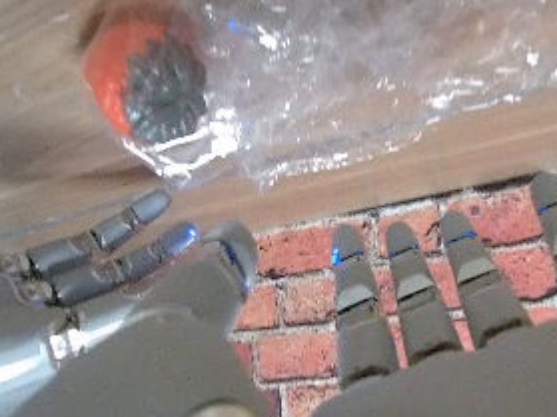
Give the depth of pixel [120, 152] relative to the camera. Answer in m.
0.331
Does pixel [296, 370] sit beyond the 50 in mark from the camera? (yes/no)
no
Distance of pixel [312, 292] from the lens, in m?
0.638
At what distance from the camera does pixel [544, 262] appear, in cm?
47.8
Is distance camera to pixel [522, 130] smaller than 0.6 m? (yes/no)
yes
